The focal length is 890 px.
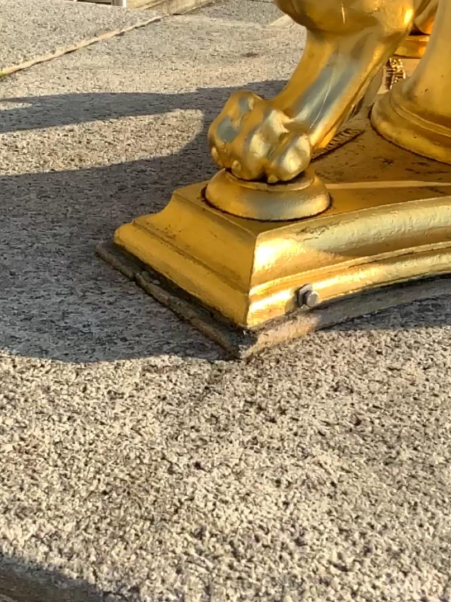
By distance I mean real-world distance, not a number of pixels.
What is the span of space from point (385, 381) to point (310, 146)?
22 centimetres

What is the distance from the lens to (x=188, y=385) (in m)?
0.66

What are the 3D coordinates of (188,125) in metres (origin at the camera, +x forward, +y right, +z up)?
(1.15, -0.05, 0.22)

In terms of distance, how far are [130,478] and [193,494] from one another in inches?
1.7

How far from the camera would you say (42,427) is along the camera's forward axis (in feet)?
1.98

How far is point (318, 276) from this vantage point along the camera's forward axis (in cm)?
75

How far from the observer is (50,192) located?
0.95 m

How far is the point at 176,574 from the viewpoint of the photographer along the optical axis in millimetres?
496

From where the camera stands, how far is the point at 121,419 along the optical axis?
617mm

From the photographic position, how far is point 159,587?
49cm

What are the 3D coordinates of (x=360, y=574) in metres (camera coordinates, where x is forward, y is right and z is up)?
(0.50, 0.08, -0.16)

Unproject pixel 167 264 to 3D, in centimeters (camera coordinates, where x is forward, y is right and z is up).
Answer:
(76, -5, 3)

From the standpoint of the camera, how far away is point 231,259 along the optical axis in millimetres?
734

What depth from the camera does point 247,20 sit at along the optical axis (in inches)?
67.8

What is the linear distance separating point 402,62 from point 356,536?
60 cm
